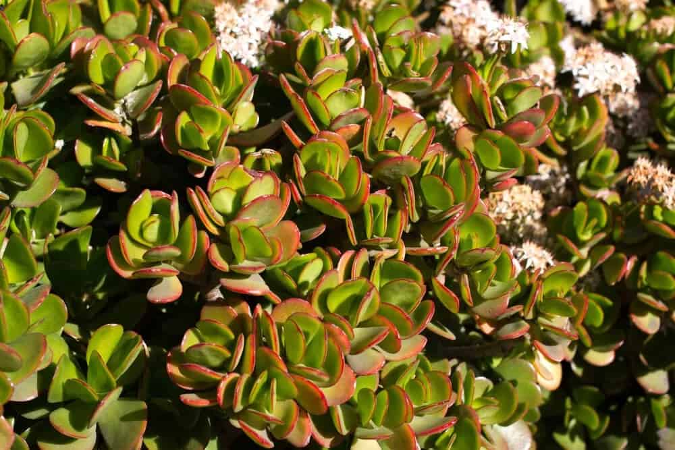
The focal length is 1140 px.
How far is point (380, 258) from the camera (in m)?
0.655
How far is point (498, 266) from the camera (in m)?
0.702
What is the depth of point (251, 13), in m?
0.786
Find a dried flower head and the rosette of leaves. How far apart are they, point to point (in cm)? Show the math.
Dried flower head: pixel (602, 71), depth: about 83.4 cm
Rosette of leaves: pixel (206, 108), depth: about 65.5 cm
Offset in the image plane: about 27.3 cm
Depth offset = 83.4 - 65.5 = 17.9 cm
Straight-line distance = sqrt(offset in the image plane^2 + depth offset^2) = sqrt(27.3^2 + 17.9^2) = 32.6 cm
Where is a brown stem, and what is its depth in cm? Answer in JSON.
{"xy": [481, 349], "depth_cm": 75.3}
